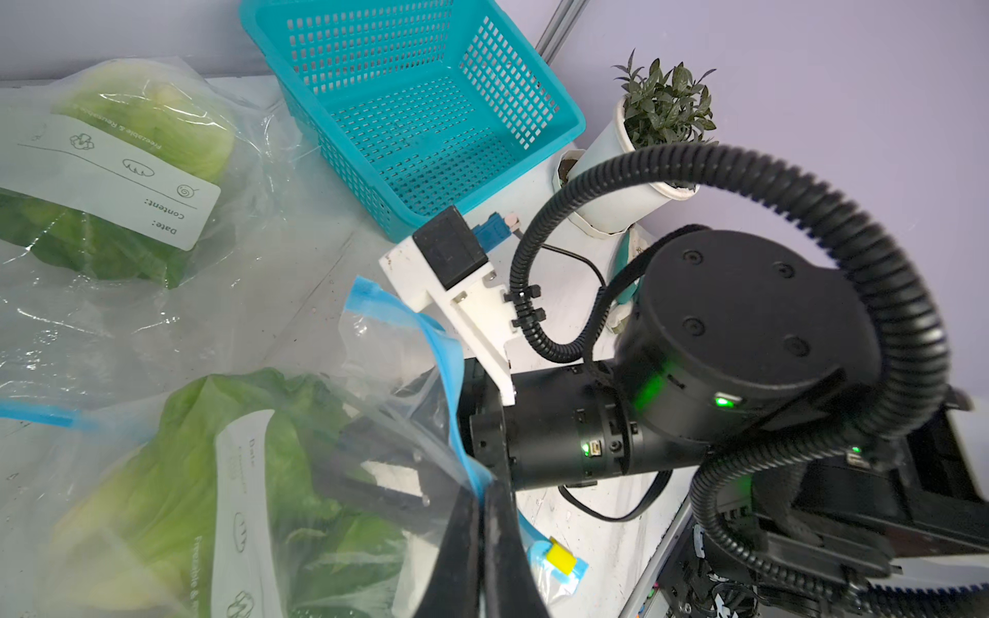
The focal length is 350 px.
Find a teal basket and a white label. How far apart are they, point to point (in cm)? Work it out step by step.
Teal basket: pixel (430, 104), depth ≈ 51.5 cm
White label: pixel (118, 174), depth ≈ 23.1 cm
Offset across the image ≈ 25.6 cm
Depth offset = 51.5 - 23.1 = 28.4 cm
Total distance = √(offset across the image² + depth offset²) = √(25.6² + 28.4²) = 38.2 cm
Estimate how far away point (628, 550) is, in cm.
41.5
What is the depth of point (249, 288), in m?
0.328
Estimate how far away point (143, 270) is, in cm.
25.7
